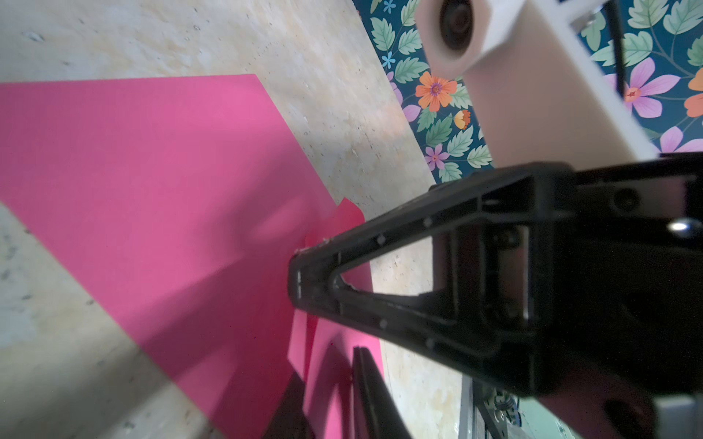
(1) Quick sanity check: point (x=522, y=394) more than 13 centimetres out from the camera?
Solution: no
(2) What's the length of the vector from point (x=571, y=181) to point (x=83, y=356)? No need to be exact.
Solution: approximately 15 centimetres
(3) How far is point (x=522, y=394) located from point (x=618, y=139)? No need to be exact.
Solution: approximately 7 centimetres
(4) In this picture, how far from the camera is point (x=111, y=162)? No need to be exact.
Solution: approximately 9 centimetres
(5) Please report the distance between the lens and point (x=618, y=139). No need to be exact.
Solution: approximately 7 centimetres
